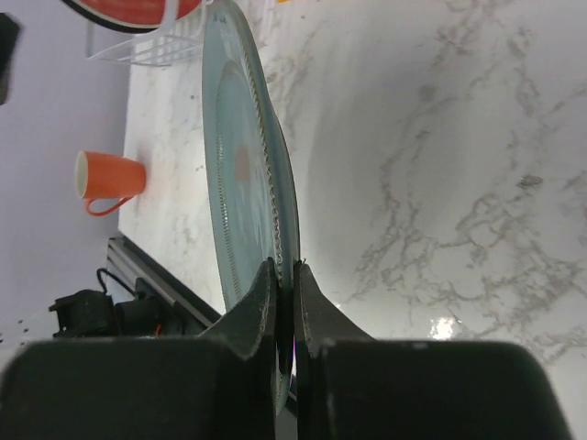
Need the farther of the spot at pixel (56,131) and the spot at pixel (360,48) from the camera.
The spot at pixel (56,131).
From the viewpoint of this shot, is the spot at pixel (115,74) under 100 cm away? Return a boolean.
True
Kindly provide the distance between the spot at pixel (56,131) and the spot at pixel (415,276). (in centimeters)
About 75.5 cm.
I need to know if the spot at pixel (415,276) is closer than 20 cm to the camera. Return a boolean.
False
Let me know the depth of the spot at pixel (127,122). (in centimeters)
About 74.3 cm.
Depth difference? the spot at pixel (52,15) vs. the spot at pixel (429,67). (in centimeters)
About 40.7 cm.
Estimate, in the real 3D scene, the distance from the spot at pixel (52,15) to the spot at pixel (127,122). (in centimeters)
About 22.3 cm.
